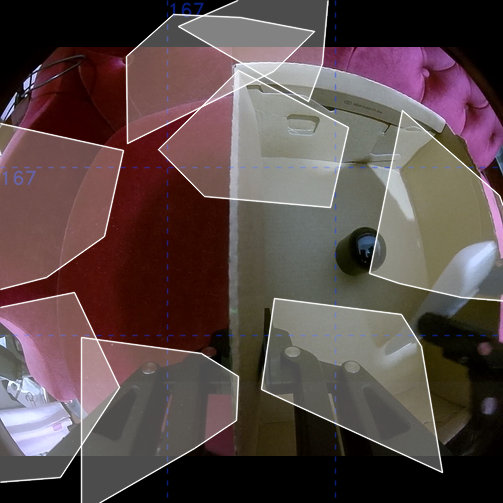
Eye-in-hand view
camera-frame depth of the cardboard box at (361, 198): 17.1 centimetres
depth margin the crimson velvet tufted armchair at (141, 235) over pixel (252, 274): 10.3 centimetres
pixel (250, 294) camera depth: 7.1 centimetres
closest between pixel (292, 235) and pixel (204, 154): Pixel (292, 235)
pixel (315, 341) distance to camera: 15.0 centimetres
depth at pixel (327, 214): 16.9 centimetres
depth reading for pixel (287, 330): 15.4 centimetres
